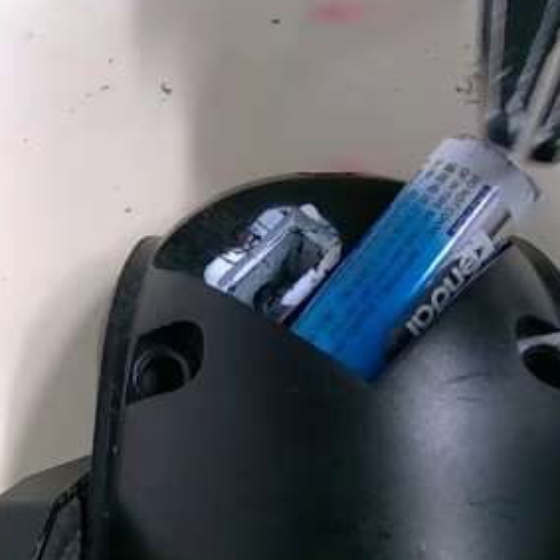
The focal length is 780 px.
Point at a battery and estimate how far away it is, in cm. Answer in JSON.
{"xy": [446, 228], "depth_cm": 8.9}
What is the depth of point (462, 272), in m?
0.090
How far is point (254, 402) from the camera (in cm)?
8.1
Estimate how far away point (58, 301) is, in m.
0.121
